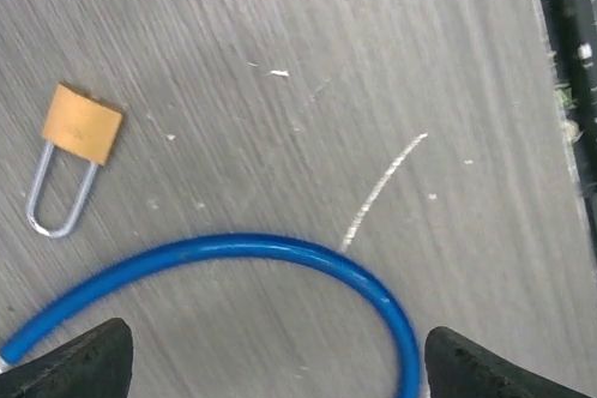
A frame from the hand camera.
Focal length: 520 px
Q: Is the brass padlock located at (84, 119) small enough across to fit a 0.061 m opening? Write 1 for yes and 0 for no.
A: 1
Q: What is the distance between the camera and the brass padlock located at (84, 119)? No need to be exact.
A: 23 cm
